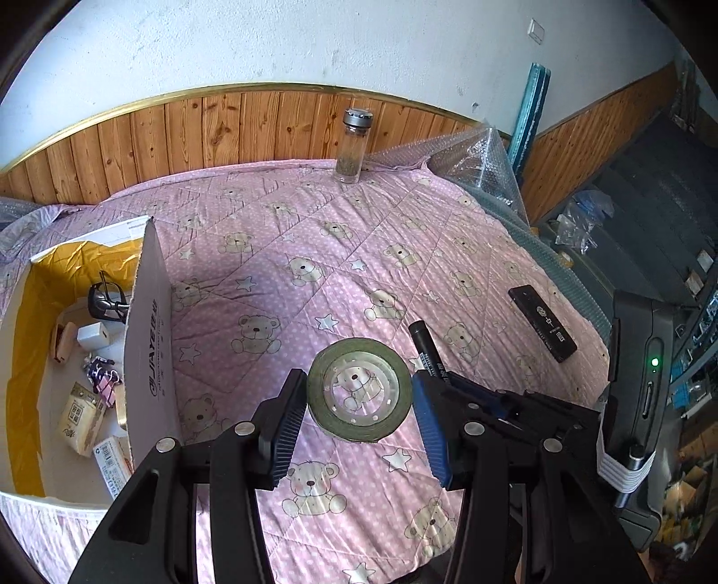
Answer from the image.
Is the quilt seen at (314, 252) in front of the spot at pixel (307, 103), as seen from the camera?
Options: Yes | No

Yes

From where this photo was taken, how far away is the spot at pixel (567, 284)?
Options: 33 inches | 48 inches | 22 inches | 71 inches

22 inches

If I drew a straight line from the quilt seen at (314, 252) to the spot at pixel (271, 294), how long would it be?
Options: 4 inches | 3 inches | 1 inch

4 inches

I'd like the distance from the camera to the spot at pixel (509, 329).
Options: 16 inches | 33 inches | 8 inches | 4 inches

16 inches

Nearer to camera: the spot at pixel (421, 443), or the spot at pixel (437, 355)?
Options: the spot at pixel (437, 355) | the spot at pixel (421, 443)

the spot at pixel (437, 355)

Is the spot at pixel (333, 165) less than 10 inches from the camera?
Options: No | Yes

No

